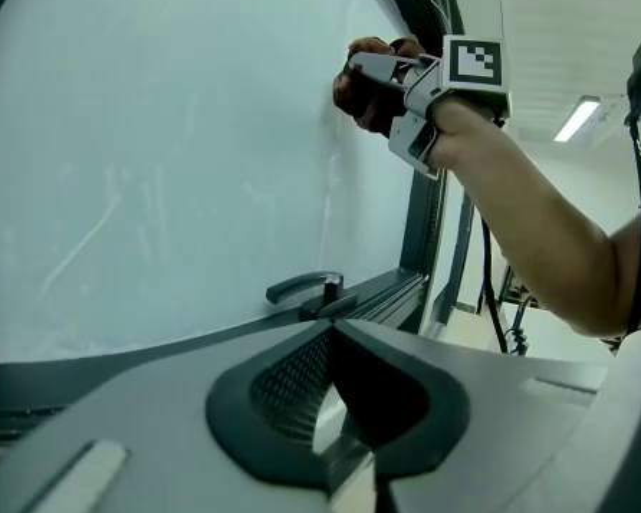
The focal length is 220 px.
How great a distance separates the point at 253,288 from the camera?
258 millimetres

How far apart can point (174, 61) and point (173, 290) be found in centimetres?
21.0

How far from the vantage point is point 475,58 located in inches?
4.78

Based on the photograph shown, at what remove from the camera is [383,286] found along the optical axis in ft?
1.530

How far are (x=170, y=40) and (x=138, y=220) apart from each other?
16.2 centimetres

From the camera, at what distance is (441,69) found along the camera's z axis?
0.465 ft

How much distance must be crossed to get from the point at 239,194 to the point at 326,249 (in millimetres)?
174

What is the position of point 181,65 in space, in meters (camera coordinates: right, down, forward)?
(-0.128, -0.163, 0.129)

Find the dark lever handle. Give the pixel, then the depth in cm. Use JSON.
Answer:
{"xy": [305, 286], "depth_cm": 26.2}

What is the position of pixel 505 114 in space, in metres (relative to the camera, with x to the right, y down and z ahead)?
(0.195, -0.141, 0.151)

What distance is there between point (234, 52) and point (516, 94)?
326.1 cm

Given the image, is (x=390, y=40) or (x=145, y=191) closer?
(x=145, y=191)

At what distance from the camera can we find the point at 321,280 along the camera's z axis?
0.918ft

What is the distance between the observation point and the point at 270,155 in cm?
22.9

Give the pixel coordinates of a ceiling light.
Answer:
(577, 118)

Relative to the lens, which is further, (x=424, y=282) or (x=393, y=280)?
(x=424, y=282)

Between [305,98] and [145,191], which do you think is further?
[305,98]

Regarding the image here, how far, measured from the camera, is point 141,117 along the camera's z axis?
12.5cm

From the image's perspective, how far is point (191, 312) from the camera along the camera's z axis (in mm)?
206
